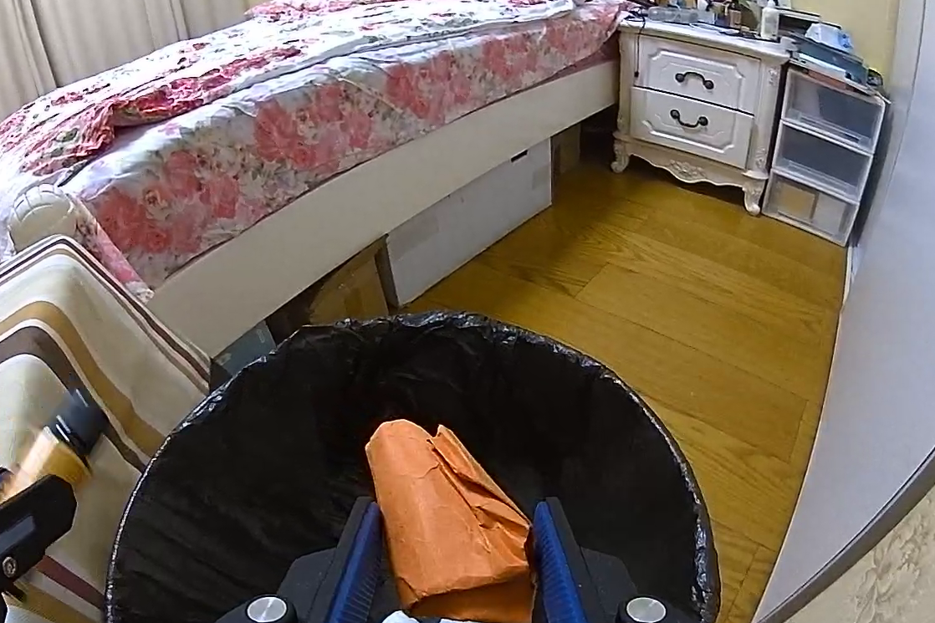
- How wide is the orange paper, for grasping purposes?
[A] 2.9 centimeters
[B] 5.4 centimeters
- A
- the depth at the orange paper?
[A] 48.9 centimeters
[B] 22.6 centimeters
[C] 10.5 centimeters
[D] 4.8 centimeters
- C
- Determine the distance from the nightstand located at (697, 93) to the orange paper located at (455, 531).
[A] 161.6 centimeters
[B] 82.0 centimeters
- A
